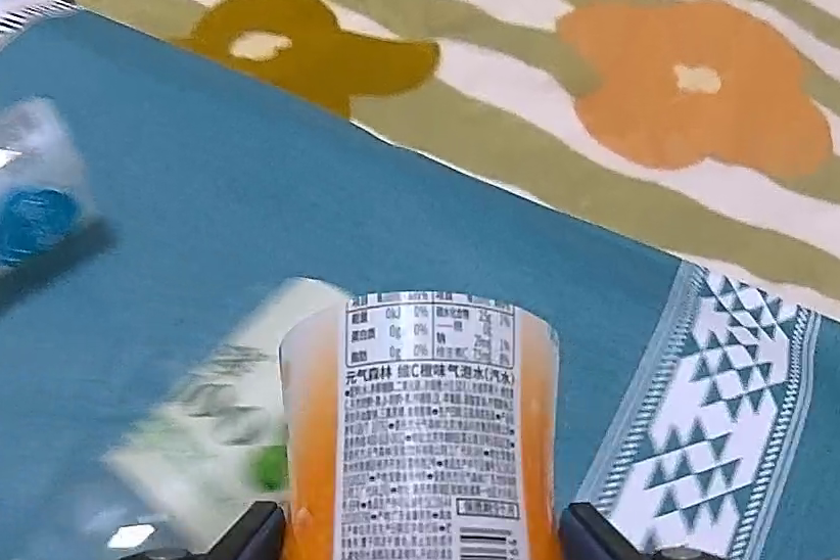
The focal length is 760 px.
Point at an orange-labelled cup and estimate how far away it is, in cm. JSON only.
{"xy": [420, 516], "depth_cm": 10.8}
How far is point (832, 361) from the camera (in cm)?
28.3
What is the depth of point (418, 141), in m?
0.58
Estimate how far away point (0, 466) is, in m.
0.25
